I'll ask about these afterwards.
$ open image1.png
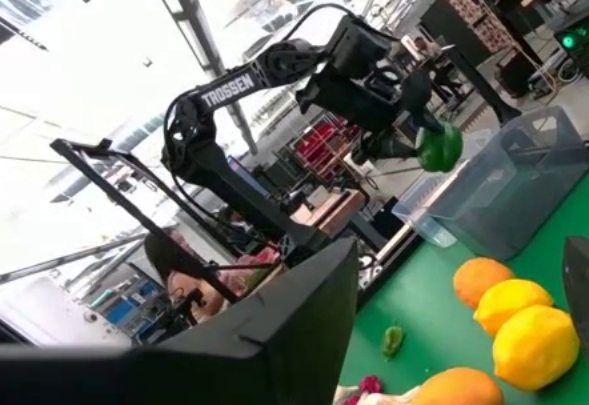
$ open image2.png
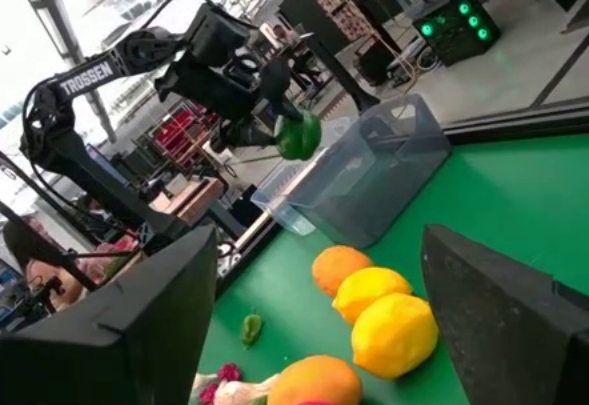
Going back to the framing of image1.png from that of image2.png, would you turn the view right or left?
Left
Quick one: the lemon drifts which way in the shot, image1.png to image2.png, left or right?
Left
